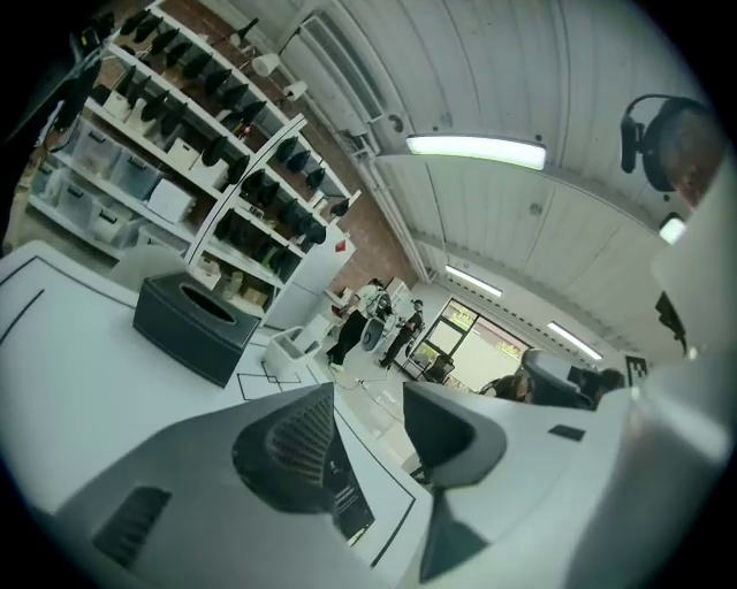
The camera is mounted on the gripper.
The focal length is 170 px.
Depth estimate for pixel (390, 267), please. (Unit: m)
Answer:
4.301
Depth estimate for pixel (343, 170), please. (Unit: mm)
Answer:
2354
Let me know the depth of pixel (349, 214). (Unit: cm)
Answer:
283.4
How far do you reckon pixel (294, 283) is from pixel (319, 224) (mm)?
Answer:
781
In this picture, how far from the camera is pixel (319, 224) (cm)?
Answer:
187.9
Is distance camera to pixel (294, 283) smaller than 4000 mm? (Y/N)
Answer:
Y
